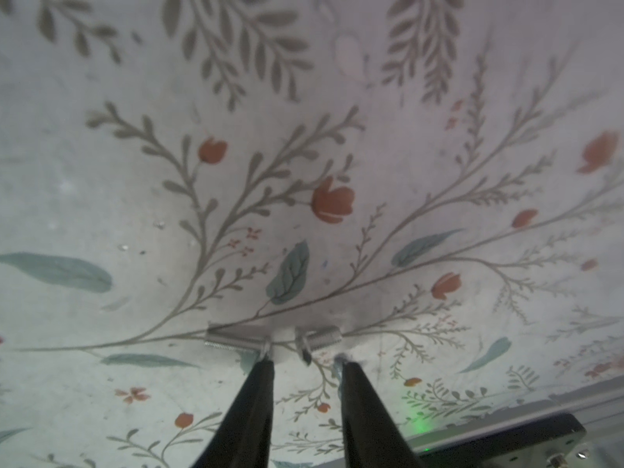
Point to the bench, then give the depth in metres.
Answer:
[57, 169], 0.056 metres

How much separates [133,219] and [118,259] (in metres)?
0.01

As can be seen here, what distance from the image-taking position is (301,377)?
11.1cm

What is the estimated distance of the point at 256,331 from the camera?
0.302ft

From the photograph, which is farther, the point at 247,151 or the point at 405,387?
the point at 405,387

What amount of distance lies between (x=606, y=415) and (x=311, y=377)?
0.24m

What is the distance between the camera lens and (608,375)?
165 millimetres

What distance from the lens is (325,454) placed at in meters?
0.15

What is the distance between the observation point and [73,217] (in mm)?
61

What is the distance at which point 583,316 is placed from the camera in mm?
126

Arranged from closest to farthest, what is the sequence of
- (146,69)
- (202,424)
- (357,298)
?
(146,69) → (357,298) → (202,424)

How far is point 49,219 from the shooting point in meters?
0.06

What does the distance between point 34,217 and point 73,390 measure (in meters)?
0.07

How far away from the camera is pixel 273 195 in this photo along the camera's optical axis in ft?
0.22

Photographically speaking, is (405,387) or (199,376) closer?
(199,376)

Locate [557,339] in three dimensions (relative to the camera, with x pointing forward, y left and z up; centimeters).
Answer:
(13.2, -12.0, -4.8)

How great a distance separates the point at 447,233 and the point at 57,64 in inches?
4.05

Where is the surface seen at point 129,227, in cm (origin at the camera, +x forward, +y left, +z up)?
(6.5, 4.6, 0.2)
